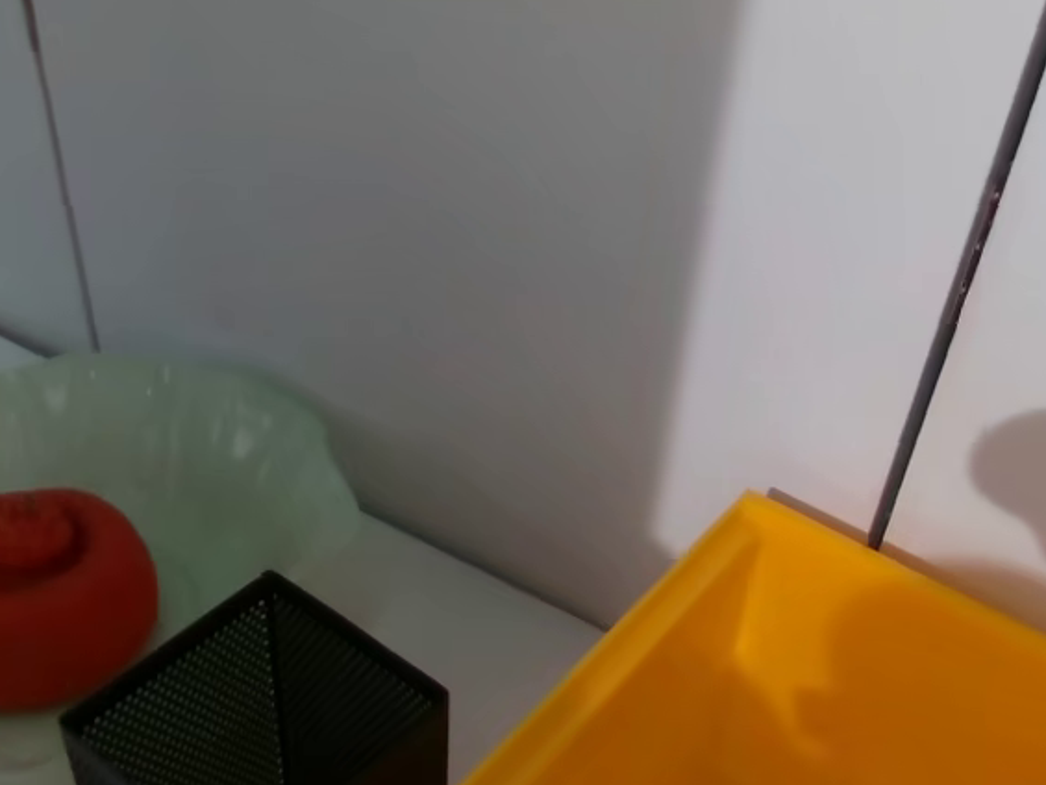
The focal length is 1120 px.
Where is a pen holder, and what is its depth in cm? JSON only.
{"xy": [256, 735], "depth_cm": 35.6}
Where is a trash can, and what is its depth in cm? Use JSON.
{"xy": [754, 710], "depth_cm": 40.2}
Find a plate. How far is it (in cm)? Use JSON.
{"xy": [199, 448], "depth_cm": 50.0}
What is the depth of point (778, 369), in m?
0.367
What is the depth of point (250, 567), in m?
0.472
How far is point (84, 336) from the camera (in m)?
0.578
